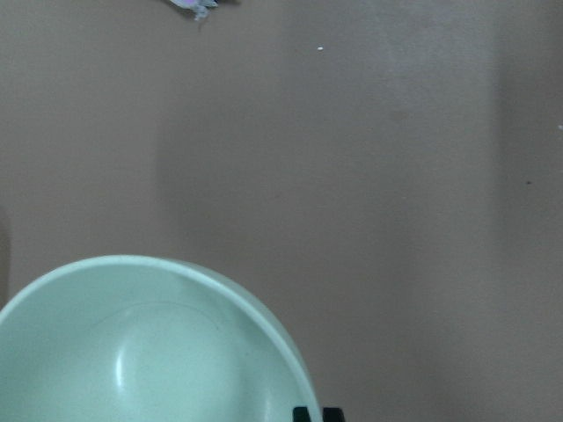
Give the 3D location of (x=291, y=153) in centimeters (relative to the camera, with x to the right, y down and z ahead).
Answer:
(0.7, -4.6, 32.9)

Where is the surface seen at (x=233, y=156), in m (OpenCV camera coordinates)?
(-0.041, -0.044, 0.340)

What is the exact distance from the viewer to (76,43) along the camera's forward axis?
37.6 cm

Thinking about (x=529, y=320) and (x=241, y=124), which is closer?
(x=529, y=320)

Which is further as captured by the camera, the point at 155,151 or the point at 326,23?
the point at 155,151

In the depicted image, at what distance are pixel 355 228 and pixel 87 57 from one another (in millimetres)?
288

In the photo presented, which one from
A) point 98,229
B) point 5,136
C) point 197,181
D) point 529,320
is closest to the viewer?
point 529,320

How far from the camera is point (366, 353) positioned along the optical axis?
1.034 feet

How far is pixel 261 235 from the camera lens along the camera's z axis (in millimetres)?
335

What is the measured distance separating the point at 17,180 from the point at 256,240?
248mm

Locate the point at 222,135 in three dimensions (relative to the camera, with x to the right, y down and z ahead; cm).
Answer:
(-5.1, -6.2, 34.2)

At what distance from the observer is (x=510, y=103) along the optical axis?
0.292 m

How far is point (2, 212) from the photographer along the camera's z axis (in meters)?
0.397

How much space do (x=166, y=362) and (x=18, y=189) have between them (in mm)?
292

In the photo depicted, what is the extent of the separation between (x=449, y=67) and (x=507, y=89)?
44 millimetres

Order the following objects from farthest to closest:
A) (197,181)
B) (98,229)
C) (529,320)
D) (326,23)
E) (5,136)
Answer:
(5,136), (98,229), (197,181), (326,23), (529,320)

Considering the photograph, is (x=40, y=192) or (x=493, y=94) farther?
(x=40, y=192)

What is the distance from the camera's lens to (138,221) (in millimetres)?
362

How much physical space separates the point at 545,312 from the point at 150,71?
0.366 m

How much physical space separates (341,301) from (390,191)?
0.094 m

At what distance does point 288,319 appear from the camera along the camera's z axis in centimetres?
33.0

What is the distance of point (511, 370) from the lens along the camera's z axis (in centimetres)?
29.1

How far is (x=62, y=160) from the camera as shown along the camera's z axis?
14.96 inches
